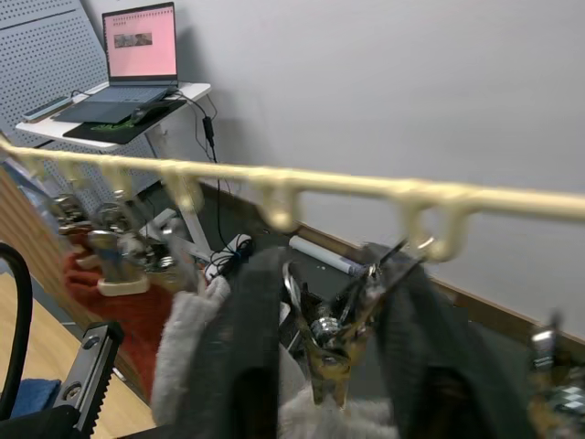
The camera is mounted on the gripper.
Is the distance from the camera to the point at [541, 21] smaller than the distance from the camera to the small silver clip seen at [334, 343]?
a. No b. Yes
a
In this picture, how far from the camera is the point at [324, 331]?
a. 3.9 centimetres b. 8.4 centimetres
b
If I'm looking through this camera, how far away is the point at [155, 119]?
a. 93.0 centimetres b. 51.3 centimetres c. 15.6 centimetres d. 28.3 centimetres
a
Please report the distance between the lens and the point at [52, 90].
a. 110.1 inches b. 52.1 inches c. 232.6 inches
b
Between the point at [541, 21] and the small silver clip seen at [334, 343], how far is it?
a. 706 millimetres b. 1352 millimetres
a
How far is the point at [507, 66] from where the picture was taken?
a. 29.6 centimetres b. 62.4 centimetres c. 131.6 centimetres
b
